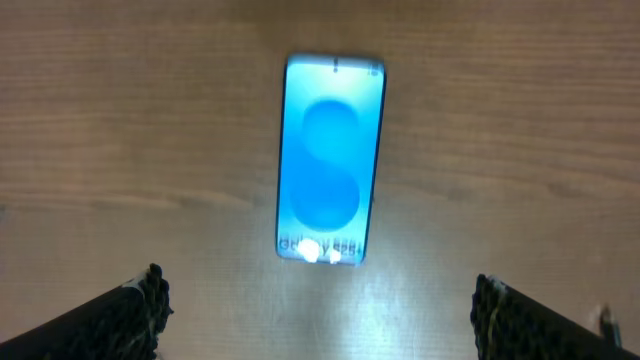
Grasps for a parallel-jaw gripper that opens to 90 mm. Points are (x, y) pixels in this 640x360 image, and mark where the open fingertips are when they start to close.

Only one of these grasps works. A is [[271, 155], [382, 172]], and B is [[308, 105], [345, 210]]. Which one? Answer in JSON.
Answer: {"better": "A", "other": "too_narrow"}

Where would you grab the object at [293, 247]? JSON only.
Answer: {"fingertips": [[270, 159], [383, 169]]}

